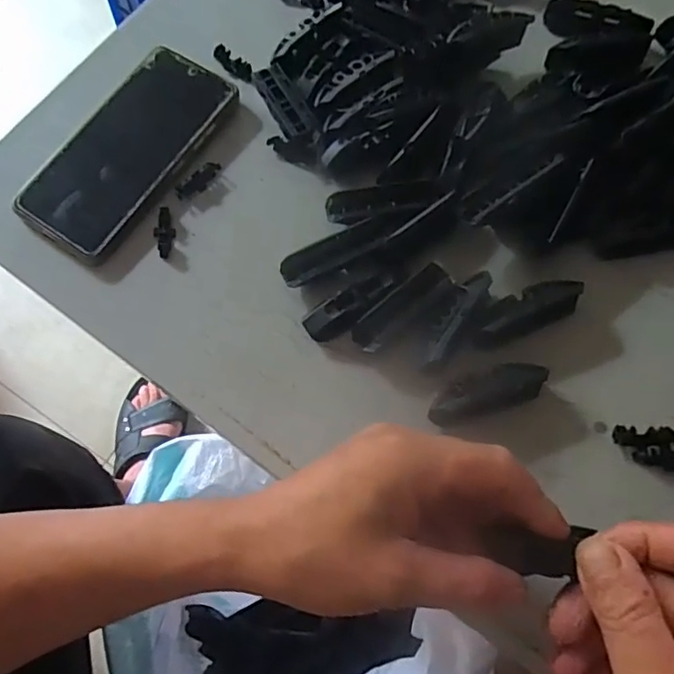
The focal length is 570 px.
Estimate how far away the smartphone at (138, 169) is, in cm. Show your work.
Edge pixels: (200, 65), (49, 240)
Physical size across the view ≈ 16.0 cm
Apparent size = √((200 - 49)² + (240 - 65)²) = 231 px
Distance from the camera = focal length · physical size / apparent size = 570 · 16.0 / 231 = 39.5 cm
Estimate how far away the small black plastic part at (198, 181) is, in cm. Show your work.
Edge pixels: (178, 198), (219, 164)
Physical size across the view ≈ 3.7 cm
Apparent size = √((219 - 178)² + (198 - 164)²) = 53 px
Distance from the camera = focal length · physical size / apparent size = 570 · 3.7 / 53 = 39.8 cm
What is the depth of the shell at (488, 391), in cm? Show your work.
Edge pixels: (429, 409), (549, 373)
Physical size across the view ≈ 7.2 cm
Apparent size = √((549 - 429)² + (409 - 373)²) = 125 px
Distance from the camera = focal length · physical size / apparent size = 570 · 7.2 / 125 = 32.8 cm
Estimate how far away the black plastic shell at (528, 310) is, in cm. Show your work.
Edge pixels: (471, 338), (583, 287)
Physical size across the view ≈ 7.5 cm
Apparent size = √((583 - 471)² + (338 - 287)²) = 123 px
Distance from the camera = focal length · physical size / apparent size = 570 · 7.5 / 123 = 34.8 cm
